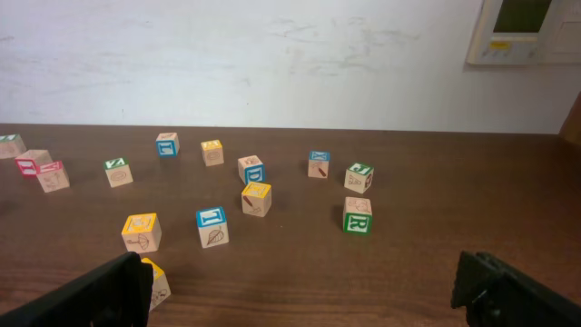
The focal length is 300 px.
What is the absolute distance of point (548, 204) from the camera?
0.409m

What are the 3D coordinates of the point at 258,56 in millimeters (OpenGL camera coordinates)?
(-56, 202, -562)

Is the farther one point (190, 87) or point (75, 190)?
point (190, 87)

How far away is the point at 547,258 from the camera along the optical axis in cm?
32.4

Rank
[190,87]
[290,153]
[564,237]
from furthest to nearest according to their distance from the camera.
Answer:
[190,87]
[290,153]
[564,237]

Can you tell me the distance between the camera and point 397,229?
1.188 ft

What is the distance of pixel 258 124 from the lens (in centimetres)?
63.1

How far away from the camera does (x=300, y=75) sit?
57.8cm

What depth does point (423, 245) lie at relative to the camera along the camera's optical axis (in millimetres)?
338

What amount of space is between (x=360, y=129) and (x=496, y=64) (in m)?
0.280

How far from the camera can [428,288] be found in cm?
28.7

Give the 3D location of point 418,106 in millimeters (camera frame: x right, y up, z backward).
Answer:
(270, 115, -604)

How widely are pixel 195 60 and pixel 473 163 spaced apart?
542 millimetres

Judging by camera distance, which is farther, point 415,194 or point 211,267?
point 415,194

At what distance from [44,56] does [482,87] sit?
86.3 cm

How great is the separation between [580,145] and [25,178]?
38.98 inches

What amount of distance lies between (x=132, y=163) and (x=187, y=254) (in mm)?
248

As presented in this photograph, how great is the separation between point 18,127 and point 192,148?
16.02 inches

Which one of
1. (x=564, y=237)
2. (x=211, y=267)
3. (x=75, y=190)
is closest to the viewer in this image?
(x=211, y=267)

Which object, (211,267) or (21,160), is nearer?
(211,267)

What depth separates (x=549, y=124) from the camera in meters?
0.616

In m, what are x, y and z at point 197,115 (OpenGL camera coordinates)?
(-0.191, 0.099, -0.622)

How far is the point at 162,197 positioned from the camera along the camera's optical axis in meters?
0.414
